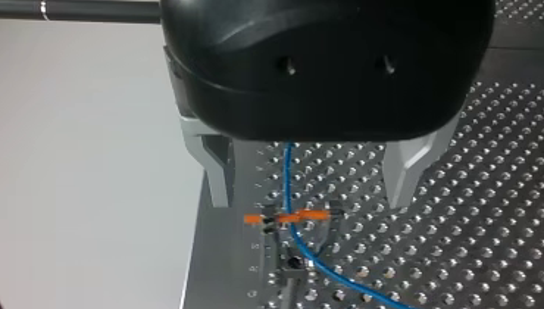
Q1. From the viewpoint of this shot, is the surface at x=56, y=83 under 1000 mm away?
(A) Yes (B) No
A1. A

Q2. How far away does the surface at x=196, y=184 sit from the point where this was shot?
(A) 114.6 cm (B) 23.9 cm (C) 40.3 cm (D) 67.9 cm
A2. C

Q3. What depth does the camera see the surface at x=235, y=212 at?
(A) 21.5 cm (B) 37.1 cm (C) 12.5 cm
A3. B

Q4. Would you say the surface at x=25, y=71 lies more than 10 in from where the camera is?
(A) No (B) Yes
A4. B

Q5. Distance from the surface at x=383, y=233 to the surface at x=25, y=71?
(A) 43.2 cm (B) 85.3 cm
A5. A

